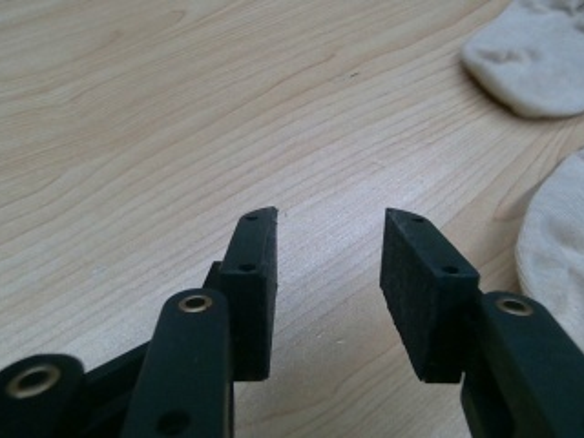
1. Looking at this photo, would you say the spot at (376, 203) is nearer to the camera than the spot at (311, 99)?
Yes.
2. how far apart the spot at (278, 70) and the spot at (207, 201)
95 mm.
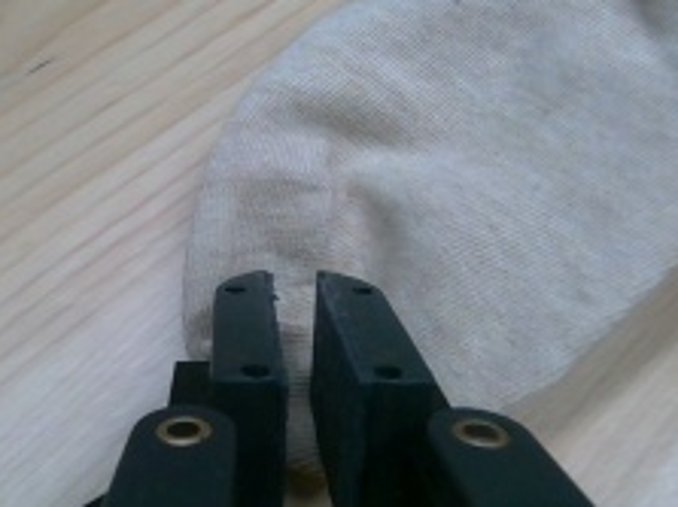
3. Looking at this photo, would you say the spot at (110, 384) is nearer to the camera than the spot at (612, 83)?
Yes.
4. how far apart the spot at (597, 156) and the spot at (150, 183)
83 mm.
